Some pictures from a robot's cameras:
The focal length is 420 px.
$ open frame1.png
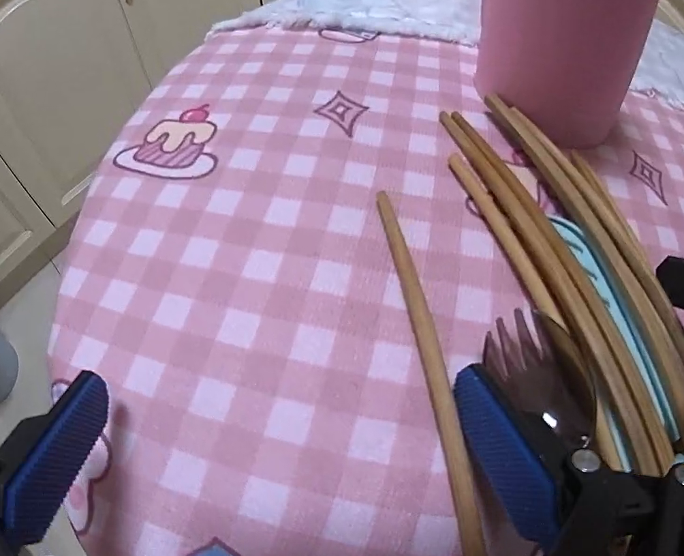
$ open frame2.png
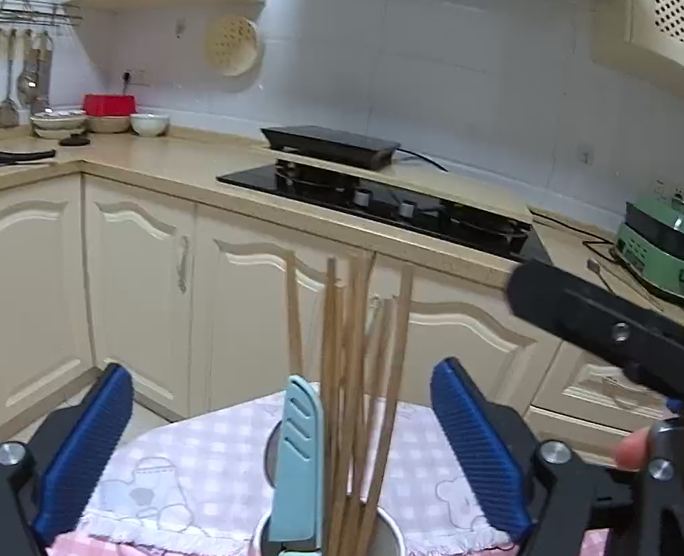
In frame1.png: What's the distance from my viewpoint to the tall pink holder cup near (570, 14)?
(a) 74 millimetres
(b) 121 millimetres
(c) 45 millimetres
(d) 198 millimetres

(b)

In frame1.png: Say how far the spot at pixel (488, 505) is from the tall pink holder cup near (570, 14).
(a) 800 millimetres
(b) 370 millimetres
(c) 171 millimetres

(c)

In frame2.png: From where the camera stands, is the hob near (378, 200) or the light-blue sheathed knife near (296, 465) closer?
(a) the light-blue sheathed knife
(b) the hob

(a)

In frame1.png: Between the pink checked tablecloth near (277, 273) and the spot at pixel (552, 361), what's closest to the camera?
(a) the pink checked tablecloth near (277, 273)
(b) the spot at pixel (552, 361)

(b)

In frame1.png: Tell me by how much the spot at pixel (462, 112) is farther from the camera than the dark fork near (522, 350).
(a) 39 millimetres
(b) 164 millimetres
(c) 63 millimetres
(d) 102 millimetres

(c)

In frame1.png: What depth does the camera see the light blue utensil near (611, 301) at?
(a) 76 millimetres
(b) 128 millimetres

(b)

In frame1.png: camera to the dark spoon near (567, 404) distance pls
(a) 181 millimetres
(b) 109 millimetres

(b)

